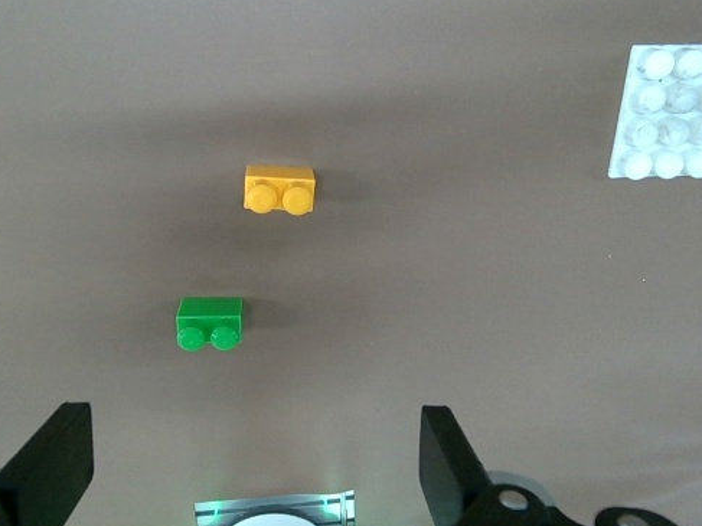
Would panning the wrist camera slightly right bring the green two-stud brick at x=211, y=323 nearer the image centre?
[A] yes
[B] no
Answer: B
If a waterline drawn on the image rose steadily from its bottom edge, which of the green two-stud brick at x=211, y=323 or the yellow block at x=280, y=189 would it reach last?
[A] the yellow block
[B] the green two-stud brick
Answer: A
